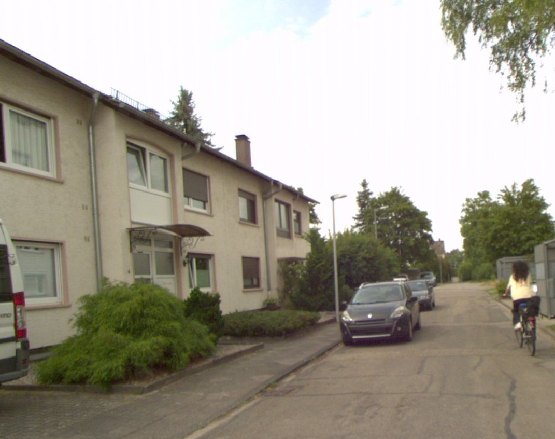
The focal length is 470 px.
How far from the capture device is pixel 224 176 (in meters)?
18.8

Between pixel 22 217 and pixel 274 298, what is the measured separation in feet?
40.4

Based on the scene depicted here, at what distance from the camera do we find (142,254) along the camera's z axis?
13.0 metres

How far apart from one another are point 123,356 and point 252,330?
5177mm

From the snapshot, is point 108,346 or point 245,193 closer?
point 108,346

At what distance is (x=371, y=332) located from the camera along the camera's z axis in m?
10.3

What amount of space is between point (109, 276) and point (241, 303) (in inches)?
298

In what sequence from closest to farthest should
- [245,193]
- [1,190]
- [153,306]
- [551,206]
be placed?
[153,306] → [1,190] → [245,193] → [551,206]

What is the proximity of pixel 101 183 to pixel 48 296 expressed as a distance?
9.41 feet

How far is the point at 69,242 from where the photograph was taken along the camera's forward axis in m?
11.6

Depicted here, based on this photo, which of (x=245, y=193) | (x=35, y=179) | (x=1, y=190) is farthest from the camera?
(x=245, y=193)

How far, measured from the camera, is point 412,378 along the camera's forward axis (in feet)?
24.1

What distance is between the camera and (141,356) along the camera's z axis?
23.7 feet

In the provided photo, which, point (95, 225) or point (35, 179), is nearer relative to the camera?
point (35, 179)

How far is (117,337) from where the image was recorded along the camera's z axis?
7.68m

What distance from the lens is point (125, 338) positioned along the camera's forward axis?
7.75 meters

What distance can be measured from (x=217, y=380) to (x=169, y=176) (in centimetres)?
757

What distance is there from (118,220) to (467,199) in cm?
5571

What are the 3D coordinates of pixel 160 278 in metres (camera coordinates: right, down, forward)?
(-3.24, 1.77, 14.42)

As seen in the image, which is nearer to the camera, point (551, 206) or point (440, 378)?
point (440, 378)

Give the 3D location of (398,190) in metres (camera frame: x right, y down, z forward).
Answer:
(13.79, -3.20, 51.87)

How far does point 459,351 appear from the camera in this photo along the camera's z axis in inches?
372

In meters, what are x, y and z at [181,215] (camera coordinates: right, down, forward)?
(-2.60, -0.06, 14.55)
